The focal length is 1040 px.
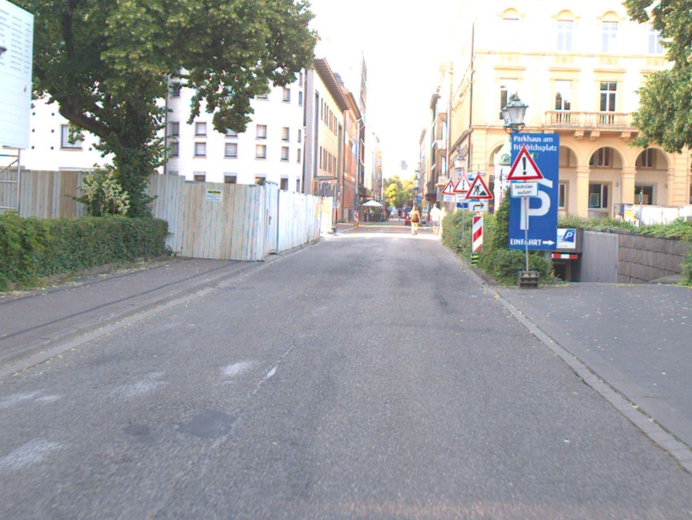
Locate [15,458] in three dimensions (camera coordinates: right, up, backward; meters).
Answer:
(-2.07, -1.18, -6.65)

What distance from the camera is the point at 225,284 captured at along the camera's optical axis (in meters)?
22.3

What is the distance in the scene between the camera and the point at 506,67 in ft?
238

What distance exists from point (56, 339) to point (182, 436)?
16.4ft

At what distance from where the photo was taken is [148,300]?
16.5 metres

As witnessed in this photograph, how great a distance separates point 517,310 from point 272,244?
16371 mm

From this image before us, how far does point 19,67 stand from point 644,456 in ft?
53.8

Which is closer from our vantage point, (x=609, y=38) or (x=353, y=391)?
(x=353, y=391)

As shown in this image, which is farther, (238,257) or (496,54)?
(496,54)

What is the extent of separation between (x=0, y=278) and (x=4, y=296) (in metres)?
0.94

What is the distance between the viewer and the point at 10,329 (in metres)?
12.5

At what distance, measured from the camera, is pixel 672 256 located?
26.5 m

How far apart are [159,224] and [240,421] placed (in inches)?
773

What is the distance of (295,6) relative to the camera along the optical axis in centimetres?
2550

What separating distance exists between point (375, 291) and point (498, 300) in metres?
2.43

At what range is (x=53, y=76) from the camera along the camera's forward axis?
2552 cm

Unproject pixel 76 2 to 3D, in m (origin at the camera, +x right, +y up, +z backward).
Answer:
(-6.51, 5.94, -25.15)

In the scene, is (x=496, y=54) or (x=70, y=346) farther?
(x=496, y=54)

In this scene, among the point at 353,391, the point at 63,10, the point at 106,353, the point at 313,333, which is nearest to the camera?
the point at 353,391

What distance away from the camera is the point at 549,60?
7248cm

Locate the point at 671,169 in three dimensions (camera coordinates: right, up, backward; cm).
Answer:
(2299, 608, -7242)

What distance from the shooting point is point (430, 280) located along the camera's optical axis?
2470cm

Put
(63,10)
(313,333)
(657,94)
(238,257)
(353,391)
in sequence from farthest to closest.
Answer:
(657,94) → (238,257) → (63,10) → (313,333) → (353,391)
